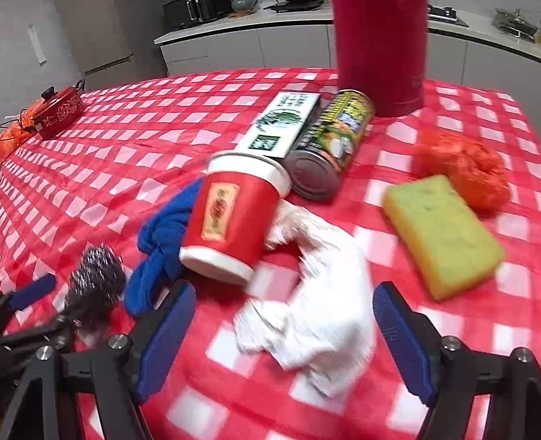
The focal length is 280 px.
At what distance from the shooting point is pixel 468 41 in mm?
931

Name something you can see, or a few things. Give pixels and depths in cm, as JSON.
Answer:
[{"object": "tall fridge", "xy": [98, 10], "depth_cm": 136.0}]

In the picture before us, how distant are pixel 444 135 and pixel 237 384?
0.893ft

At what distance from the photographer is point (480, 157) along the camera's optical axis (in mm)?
187

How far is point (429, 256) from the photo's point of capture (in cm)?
17.2

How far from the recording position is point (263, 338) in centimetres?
17.0

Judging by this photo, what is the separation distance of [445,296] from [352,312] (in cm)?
7.8

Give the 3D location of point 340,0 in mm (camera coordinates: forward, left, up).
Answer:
(248, -80, 259)

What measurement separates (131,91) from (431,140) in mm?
715

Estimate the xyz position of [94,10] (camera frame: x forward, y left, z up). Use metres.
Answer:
(1.363, 1.385, 1.579)

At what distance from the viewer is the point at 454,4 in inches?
43.92

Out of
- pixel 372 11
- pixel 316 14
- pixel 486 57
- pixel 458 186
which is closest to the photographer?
pixel 458 186

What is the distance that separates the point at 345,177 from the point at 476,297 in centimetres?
16.2

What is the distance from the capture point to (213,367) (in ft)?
0.555

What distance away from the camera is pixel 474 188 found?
18.5 centimetres

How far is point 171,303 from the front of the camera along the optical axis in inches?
3.83

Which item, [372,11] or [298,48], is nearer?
[372,11]

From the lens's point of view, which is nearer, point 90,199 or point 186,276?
point 186,276
